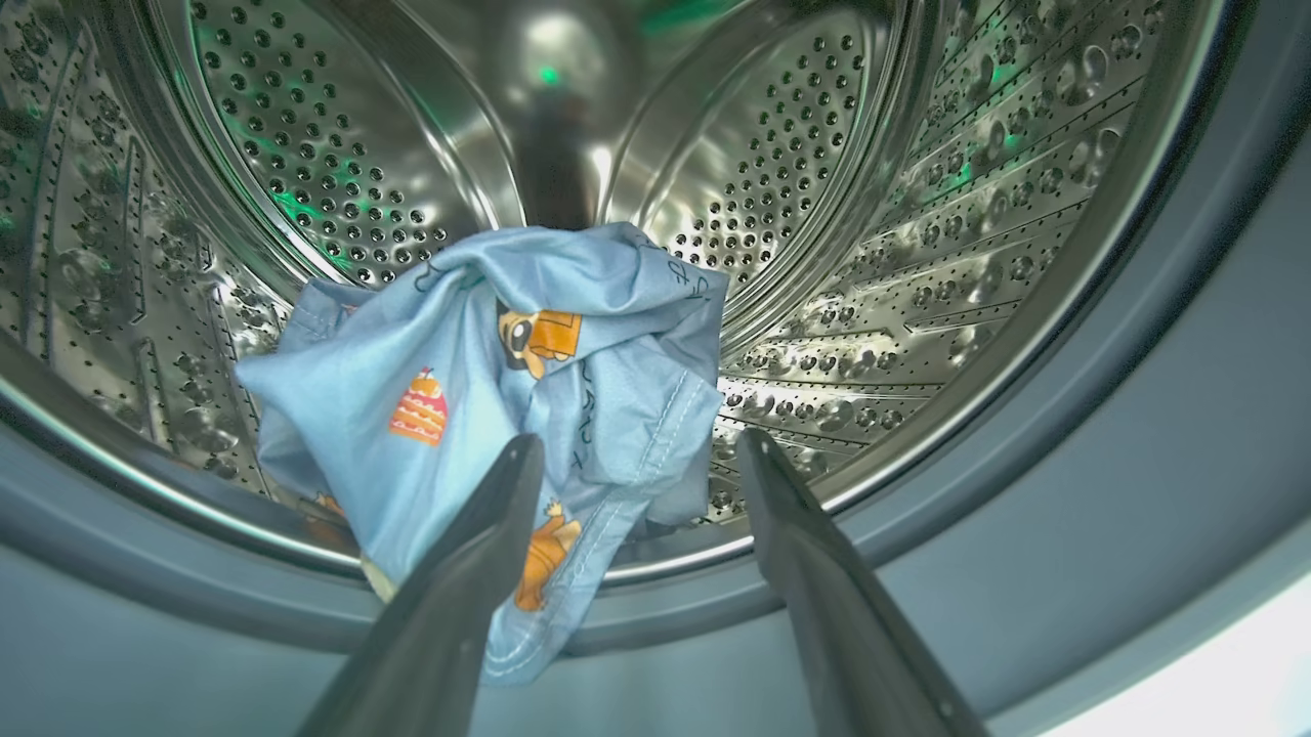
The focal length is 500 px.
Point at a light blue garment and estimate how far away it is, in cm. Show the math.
Position in the image: (481, 409)
Edges: (360, 546), (659, 246)
Size in pixels = √((659 − 360)² + (546 − 246)²) = 424 px
Physical size ≈ 11.5 cm
Depth = focal length × physical size ÷ size in pixels = 500 × 11.5 ÷ 424 = 13.6 cm
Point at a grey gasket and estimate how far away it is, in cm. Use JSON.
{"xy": [1178, 490], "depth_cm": 10.4}
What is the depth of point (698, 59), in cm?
33.4
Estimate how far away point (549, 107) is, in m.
0.33
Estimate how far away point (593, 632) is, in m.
0.15
